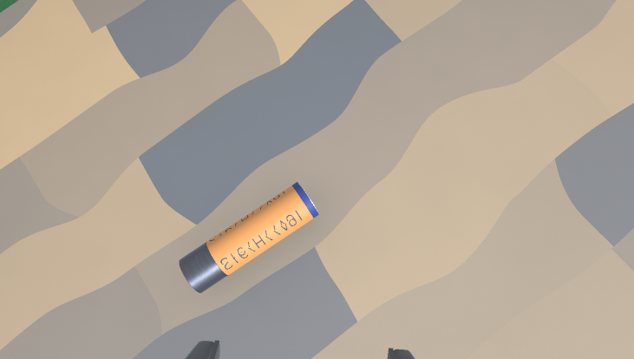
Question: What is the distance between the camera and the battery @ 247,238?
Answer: about 209 mm

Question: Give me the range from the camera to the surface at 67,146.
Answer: about 255 mm

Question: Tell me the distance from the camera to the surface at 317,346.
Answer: about 210 mm

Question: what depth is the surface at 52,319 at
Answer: about 228 mm

